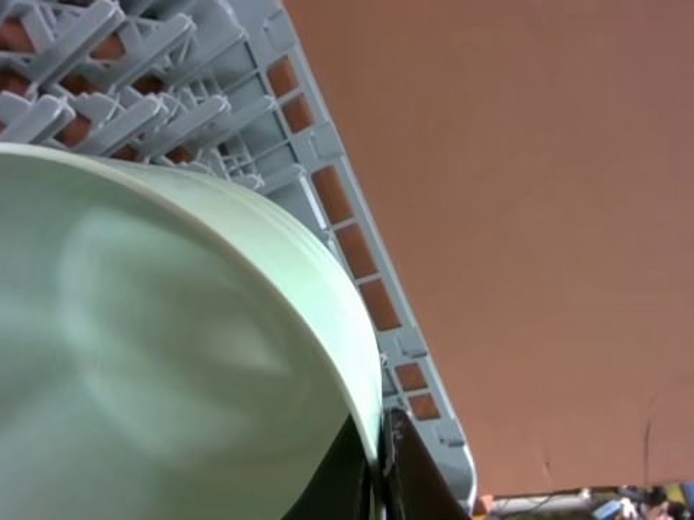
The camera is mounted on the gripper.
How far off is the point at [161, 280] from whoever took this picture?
14.4 centimeters
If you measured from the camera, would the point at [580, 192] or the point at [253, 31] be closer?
the point at [253, 31]
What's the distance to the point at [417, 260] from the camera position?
56.1 centimeters
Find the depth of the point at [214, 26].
35.2 centimeters
